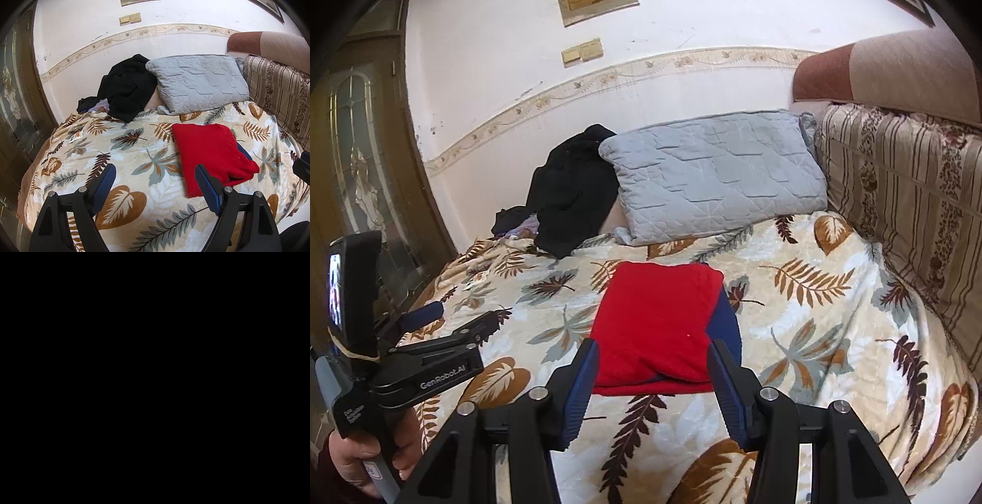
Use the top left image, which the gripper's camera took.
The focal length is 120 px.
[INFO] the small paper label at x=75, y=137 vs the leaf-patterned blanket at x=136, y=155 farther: small paper label
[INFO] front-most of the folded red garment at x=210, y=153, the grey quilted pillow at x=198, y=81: folded red garment
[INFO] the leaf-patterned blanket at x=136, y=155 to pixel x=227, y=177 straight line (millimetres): 295
